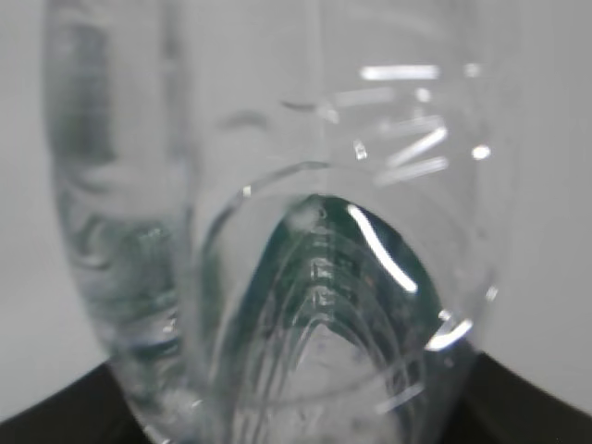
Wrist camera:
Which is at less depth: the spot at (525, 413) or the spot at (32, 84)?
the spot at (525, 413)
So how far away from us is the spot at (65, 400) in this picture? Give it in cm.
6.9cm
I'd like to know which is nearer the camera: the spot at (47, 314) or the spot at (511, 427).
the spot at (511, 427)
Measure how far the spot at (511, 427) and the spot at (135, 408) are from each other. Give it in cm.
5.3cm
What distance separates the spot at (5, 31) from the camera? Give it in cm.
20.4cm
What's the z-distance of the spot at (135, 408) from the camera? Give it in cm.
6.8cm
